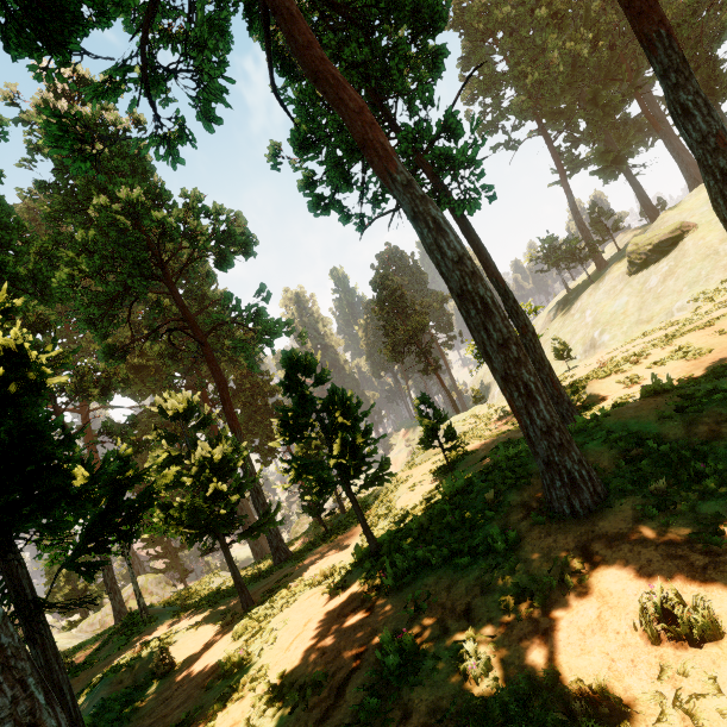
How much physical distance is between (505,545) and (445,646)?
6.60ft

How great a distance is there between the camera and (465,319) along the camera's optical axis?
7.47m

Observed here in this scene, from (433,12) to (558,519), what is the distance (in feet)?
51.1

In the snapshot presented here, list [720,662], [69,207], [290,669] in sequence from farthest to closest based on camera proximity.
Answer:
[69,207] → [290,669] → [720,662]

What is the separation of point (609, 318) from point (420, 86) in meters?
36.3

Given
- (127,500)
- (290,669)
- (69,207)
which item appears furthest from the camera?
(69,207)

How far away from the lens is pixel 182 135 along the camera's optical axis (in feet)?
30.4

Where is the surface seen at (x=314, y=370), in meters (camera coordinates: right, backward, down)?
(-1.45, -11.25, 0.22)

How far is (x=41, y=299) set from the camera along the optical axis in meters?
20.1

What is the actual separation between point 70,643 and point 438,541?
38474 millimetres

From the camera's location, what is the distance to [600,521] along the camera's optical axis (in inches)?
257

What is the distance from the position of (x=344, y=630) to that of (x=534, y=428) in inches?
224

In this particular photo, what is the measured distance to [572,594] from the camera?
5.53 m

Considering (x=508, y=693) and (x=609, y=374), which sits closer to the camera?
(x=508, y=693)

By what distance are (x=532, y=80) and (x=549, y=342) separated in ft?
114

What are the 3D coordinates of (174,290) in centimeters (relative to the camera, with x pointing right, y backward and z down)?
(-1054, -2114, -403)

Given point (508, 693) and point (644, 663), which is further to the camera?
point (508, 693)

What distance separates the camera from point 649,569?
5185mm

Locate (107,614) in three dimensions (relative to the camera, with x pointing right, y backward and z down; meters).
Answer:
(-24.68, -36.39, 24.23)

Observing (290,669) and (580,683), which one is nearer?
(580,683)

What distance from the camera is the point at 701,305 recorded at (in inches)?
1126

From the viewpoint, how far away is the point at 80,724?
671 centimetres

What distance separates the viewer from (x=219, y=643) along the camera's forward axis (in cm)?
1169
